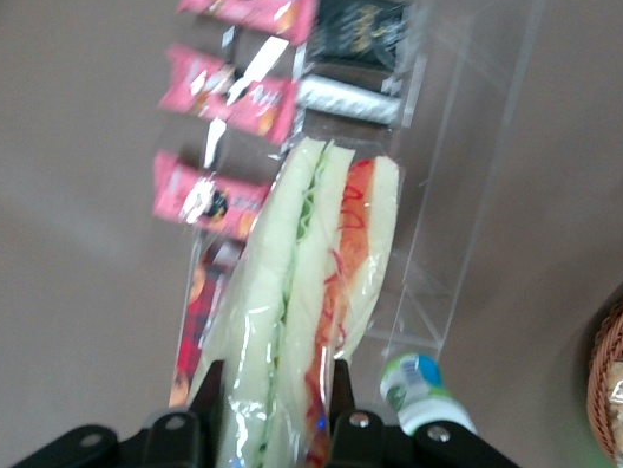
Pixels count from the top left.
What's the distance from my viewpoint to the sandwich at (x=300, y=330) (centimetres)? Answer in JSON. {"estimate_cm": 14.5}
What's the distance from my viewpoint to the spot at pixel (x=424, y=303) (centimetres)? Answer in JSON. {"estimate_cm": 51.9}
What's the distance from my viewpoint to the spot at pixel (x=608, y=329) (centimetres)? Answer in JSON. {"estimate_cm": 50.3}
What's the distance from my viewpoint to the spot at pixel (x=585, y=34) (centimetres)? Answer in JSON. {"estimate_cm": 44.8}
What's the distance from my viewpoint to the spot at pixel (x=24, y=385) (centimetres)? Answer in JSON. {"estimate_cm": 55.3}
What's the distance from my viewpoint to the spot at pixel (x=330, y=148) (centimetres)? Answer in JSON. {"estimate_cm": 19.5}
